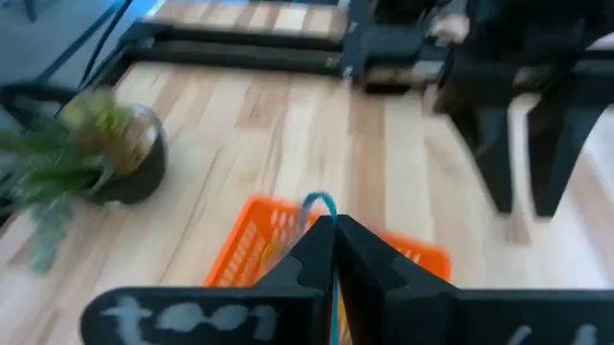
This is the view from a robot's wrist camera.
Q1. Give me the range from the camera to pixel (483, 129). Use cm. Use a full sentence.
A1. The camera sees pixel (483, 129) at a depth of 16.3 cm.

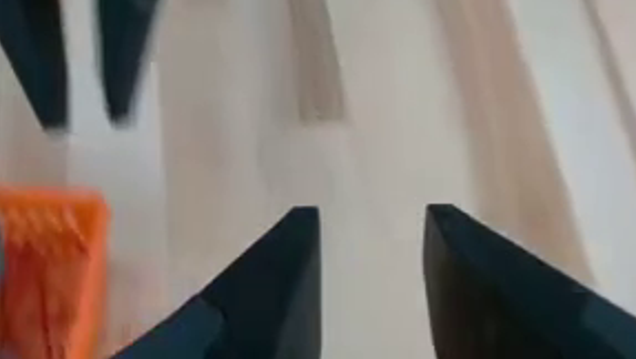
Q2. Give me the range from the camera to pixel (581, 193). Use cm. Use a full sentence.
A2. The camera sees pixel (581, 193) at a depth of 32.3 cm.

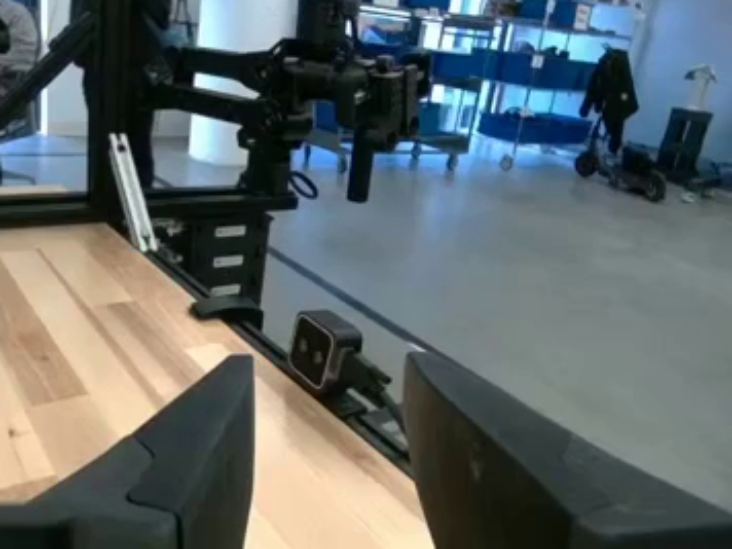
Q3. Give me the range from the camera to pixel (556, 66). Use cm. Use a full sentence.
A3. The camera sees pixel (556, 66) at a depth of 494.6 cm.

